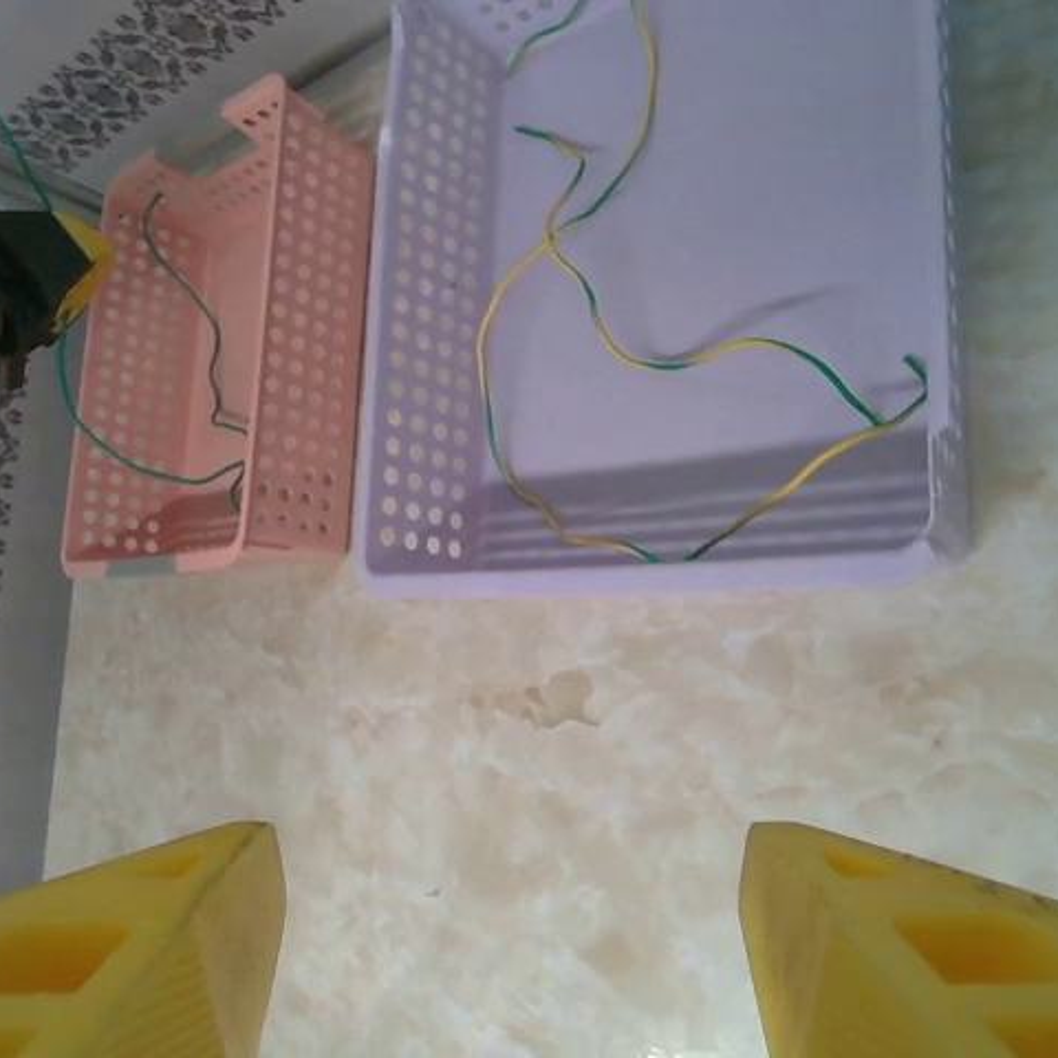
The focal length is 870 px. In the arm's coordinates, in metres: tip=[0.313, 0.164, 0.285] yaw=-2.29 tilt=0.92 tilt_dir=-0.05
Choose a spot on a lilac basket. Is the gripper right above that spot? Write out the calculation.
Lilac basket: pixel (783, 210)
Spot straight below the gripper: (1001, 773)
Gap right in the image ≈ -0.056 m
Gap up in the image ≈ 0.240 m
Image right, in the arm's axes = (cos(yaw), sin(yaw)) = (cos(-2.29), sin(-2.29)) = (-0.659, -0.752)
Image up, in the arm's axes = (-sin(yaw), cos(yaw)) = (0.752, -0.659)
Move = gap right · image right + gap up · image up = -0.056 · (-0.659, -0.752) + 0.240 · (0.752, -0.659) = (0.217, -0.116) m
New position = tip + move = (0.313, 0.164) + (0.217, -0.116) = (0.530, 0.048) m
Distance to move = √(0.217² + (-0.116)²) = 0.246 m
Lined up (within 0.02 m)? 0.246 ≥ 0.02, so no
